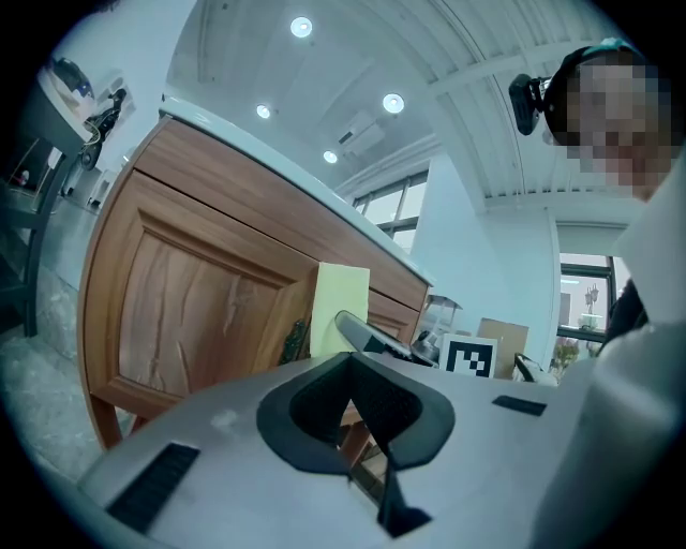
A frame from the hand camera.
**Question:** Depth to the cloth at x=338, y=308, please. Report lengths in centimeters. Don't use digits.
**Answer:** twenty-two centimetres

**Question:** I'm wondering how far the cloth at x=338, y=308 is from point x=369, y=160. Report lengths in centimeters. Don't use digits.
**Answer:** five hundred eighty-seven centimetres

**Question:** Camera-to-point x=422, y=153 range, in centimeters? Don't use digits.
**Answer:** three hundred fifty-five centimetres

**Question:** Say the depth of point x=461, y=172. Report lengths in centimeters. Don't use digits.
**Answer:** one hundred sixty-two centimetres

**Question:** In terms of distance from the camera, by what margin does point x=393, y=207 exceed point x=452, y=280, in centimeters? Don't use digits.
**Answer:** two hundred eleven centimetres

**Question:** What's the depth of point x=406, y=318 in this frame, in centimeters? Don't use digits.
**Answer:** thirty-five centimetres

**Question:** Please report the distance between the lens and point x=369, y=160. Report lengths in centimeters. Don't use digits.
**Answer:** four hundred sixty-five centimetres

